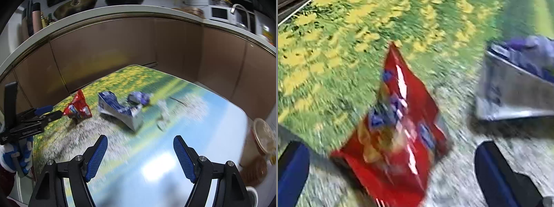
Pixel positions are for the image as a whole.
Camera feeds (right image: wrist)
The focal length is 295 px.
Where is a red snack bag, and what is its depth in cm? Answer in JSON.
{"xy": [397, 142], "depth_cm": 14.1}
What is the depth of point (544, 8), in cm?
38.5
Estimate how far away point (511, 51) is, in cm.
21.6
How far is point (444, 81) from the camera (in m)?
0.261
